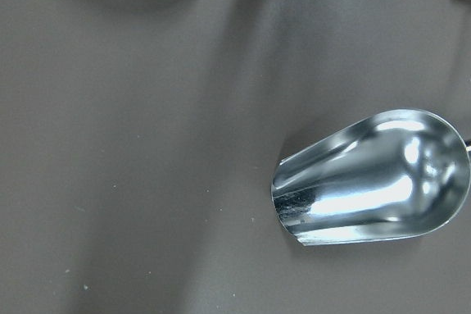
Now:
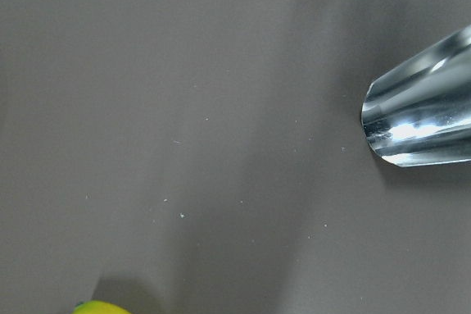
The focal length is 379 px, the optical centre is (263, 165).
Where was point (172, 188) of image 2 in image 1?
[75, 259]
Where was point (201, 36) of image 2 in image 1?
[110, 97]
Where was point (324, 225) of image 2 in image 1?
[233, 295]
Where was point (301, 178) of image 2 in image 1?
[211, 248]
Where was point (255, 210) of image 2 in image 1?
[164, 281]
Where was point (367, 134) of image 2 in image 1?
[276, 207]
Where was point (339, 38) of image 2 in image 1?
[253, 110]
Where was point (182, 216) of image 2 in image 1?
[86, 287]
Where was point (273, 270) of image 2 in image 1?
out of view
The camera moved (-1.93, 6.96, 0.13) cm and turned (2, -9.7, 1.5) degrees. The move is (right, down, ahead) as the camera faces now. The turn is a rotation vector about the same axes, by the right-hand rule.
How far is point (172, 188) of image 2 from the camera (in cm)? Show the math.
Same point in image 1: (75, 259)
Lens distortion: small
With the camera's turn undone = (75, 259) rotated by (-2, 9.7, -1.5) degrees = (151, 270)
Parallax in y = 270 − 188 = 82 px
Pixels from centre = 270 − 165 = 105 px
Depth = (focal length × move down − pixels from centre × move ahead) ÷ parallax = (379 × 6.96 − 105 × 0.13) ÷ 82 = (2637.84 − 13.65) ÷ 82 = 2624.19 ÷ 82 = 32.0 cm
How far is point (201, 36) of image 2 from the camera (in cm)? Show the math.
Same point in image 1: (110, 97)
Lens distortion: small
With the camera's turn undone = (110, 97) rotated by (-2, 9.7, -1.5) degrees = (180, 117)
Parallax in y = 117 − 36 = 81 px
Pixels from centre = 117 − 165 = -48 px
Depth = (focal length × move down − pixels from centre × move ahead) ÷ parallax = (379 × 6.96 − (-48) × 0.13) ÷ 81 = (2637.84 − (-6.24)) ÷ 81 = 2644.08 ÷ 81 = 32.6 cm
